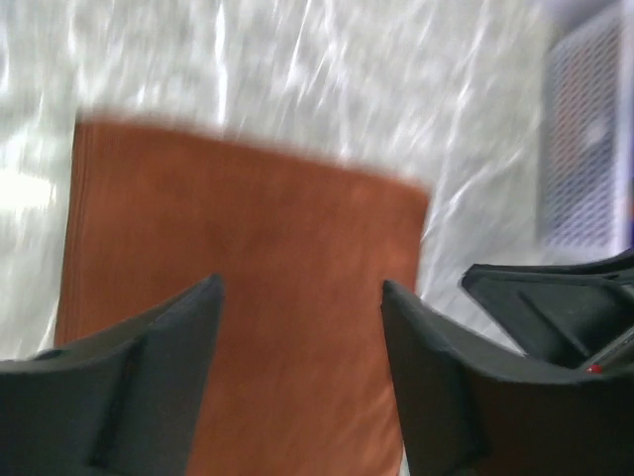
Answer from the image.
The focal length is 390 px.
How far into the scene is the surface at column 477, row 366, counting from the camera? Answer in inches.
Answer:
Looks like 2.7 inches.
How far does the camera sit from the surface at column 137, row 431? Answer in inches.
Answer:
Around 3.3 inches.
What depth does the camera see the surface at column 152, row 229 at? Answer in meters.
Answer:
0.251 meters.
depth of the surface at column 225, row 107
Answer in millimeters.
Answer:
Close to 277 millimeters.
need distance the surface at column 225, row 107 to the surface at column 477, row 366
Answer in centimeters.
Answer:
Best guess: 25.7 centimeters.
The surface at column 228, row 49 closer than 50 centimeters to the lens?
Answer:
Yes
